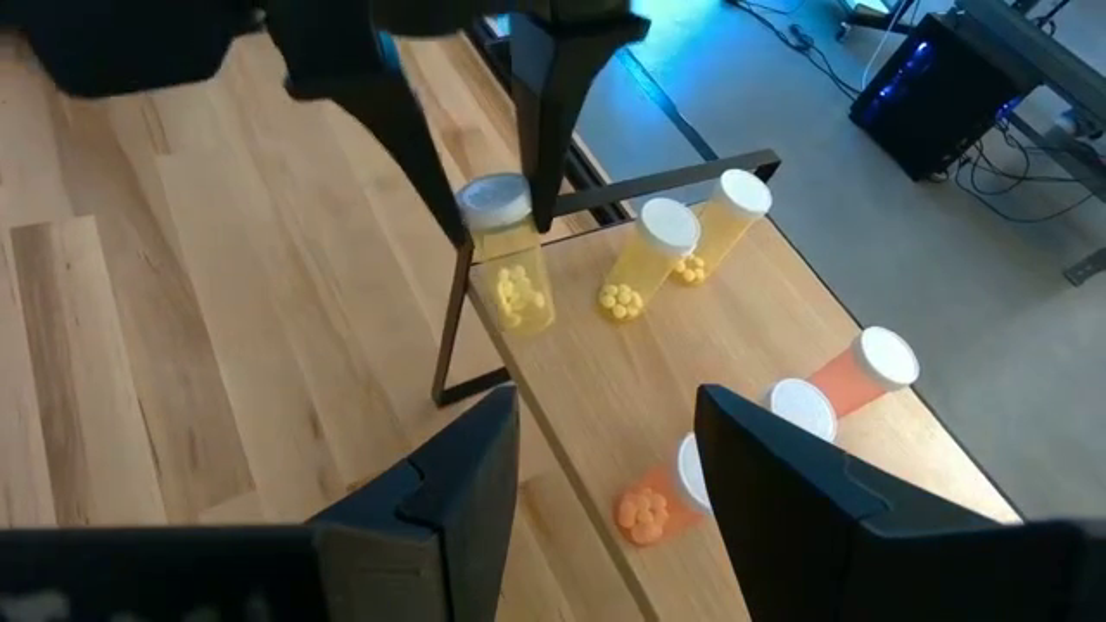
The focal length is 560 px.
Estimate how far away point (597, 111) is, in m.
2.037
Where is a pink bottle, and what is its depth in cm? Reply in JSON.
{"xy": [873, 370], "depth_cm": 22.0}
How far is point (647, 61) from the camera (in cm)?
231.6
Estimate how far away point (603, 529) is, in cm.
22.0
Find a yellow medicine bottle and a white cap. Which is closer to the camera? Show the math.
Yellow medicine bottle: at (493, 199), depth ≈ 18.8 cm
White cap: at (666, 218), depth ≈ 23.1 cm
Depths: 18.8 < 23.1
Answer: yellow medicine bottle
